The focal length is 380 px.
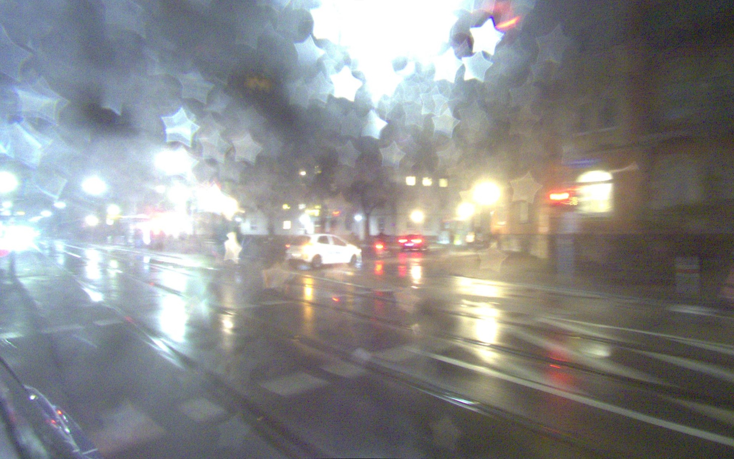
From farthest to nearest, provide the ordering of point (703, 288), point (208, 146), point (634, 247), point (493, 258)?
1. point (208, 146)
2. point (493, 258)
3. point (634, 247)
4. point (703, 288)

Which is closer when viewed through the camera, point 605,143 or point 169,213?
point 605,143

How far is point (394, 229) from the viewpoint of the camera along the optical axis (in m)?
54.1

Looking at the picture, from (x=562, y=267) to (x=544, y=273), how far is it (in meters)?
0.70

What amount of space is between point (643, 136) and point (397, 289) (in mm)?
12871

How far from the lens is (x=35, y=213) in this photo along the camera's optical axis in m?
12.7

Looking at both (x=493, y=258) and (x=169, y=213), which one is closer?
(x=493, y=258)

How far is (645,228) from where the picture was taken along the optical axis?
49.6 feet

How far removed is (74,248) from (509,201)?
2838 cm

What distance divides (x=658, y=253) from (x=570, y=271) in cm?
351

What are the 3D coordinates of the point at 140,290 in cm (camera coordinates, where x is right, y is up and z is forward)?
(-557, -152, 962)

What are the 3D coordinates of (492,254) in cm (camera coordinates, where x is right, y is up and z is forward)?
(812, -161, 2355)

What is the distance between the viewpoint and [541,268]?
1508 cm

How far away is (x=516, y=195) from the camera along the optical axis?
29780 mm

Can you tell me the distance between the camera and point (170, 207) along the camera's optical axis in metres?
65.9

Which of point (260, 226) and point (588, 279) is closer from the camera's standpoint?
point (588, 279)

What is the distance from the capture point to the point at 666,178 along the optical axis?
16.5m

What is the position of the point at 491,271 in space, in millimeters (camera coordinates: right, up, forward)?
(5183, -1674, 15243)

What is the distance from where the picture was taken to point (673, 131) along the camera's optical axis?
48.2ft

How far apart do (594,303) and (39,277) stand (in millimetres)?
16000

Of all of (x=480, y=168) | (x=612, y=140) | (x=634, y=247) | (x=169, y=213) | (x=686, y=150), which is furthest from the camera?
(x=169, y=213)

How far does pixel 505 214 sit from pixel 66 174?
2980cm

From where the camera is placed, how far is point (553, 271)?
46.3ft
